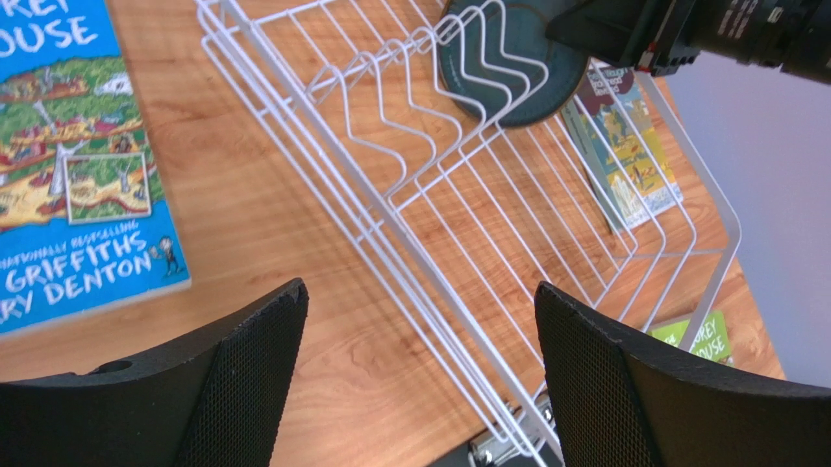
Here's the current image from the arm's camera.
Q1. L/R offset to the rack at (457,198) from the tips?
A1. 1.3 inches to the right

Q2. Please report the distance between the lens and the blue book at (91,248).
A2. about 8.8 inches

Q3. How far is the rack at (457,198) from me, looking through this camera?
A3. about 15.2 inches

Q4. From the wrist camera, does the blue book at (91,248) show up left or right of the gripper?
A4. left

